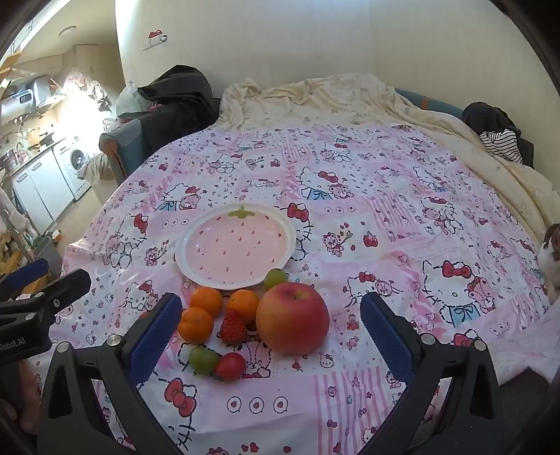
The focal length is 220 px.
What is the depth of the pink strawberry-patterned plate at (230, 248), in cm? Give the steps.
True size ≈ 19.6 cm
Opposite edges: (178, 264), (293, 227)
Size in pixels = √((293 - 178)² + (264 - 227)²) = 121 px
Depth = focal length · true size / size in pixels = 220 · 19.6 / 121 = 35.6 cm
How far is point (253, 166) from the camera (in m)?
0.565
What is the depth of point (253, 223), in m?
0.406
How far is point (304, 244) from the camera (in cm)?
35.2
